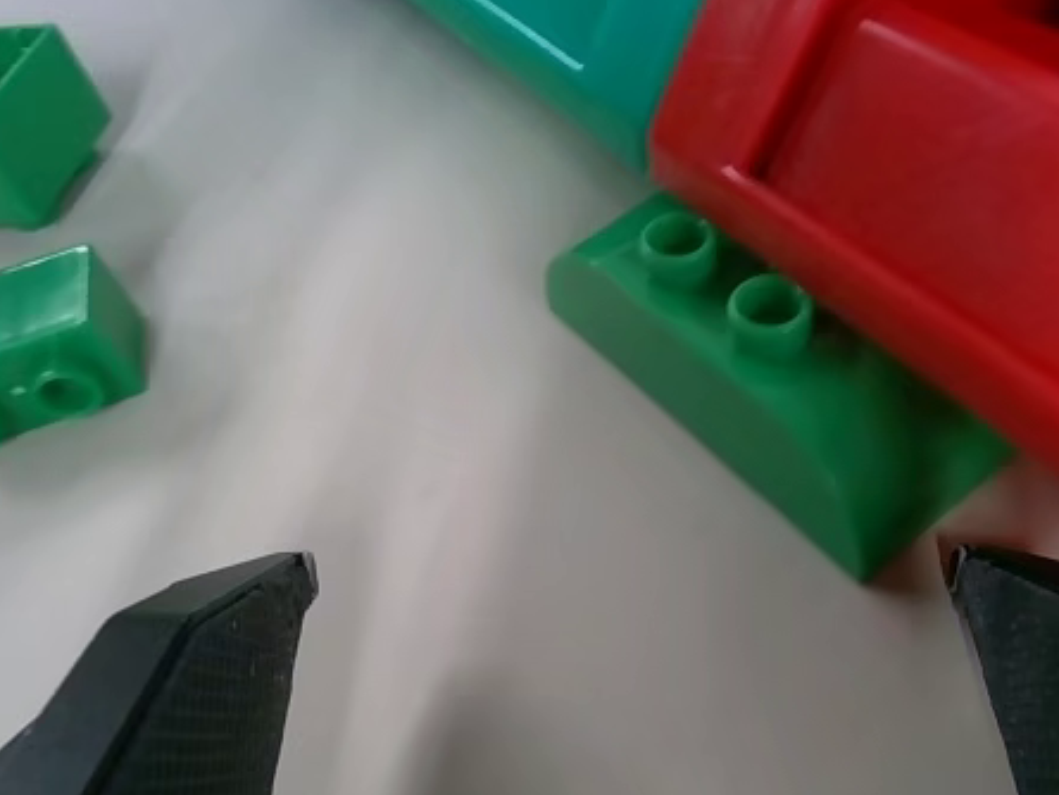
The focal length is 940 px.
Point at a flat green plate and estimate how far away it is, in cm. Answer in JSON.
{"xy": [772, 386], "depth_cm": 10.2}
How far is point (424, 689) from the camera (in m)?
0.113
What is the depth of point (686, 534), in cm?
11.9
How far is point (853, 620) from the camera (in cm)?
10.8
